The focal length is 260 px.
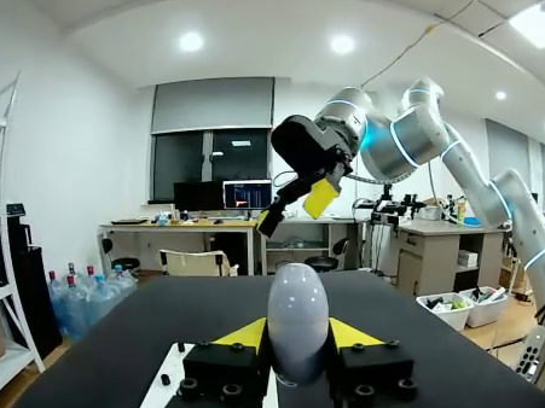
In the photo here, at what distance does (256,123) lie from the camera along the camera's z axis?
3036 mm

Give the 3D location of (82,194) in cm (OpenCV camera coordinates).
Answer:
(-192.2, -13.6, 204.6)

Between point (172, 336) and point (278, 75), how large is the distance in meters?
3.114

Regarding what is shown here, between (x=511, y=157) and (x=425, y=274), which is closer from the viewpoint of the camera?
(x=425, y=274)

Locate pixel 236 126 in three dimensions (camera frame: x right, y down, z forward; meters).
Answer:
(-0.458, -0.967, 3.040)

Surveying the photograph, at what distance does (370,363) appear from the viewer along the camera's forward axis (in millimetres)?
65

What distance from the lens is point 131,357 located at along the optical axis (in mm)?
289

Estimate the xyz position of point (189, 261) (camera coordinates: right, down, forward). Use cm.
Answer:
(-52.4, 34.7, 149.8)

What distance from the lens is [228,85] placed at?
300.9cm

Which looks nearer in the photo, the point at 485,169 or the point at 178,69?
the point at 178,69

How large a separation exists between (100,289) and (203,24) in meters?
2.256

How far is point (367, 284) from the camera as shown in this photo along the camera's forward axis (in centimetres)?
61.2

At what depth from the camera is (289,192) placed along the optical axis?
38.0 cm

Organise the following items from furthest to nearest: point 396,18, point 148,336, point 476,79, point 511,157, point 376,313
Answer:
point 511,157
point 476,79
point 396,18
point 376,313
point 148,336

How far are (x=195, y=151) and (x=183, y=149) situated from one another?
17.6cm

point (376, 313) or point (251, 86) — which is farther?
point (251, 86)

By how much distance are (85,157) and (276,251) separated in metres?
2.317

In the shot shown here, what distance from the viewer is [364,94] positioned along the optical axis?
0.470 meters

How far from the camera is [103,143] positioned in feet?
7.767

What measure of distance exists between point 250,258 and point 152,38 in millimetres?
2401

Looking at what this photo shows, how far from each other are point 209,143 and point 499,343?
3.522 metres

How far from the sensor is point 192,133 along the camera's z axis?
10.245 ft

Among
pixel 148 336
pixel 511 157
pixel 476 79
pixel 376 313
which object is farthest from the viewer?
pixel 511 157
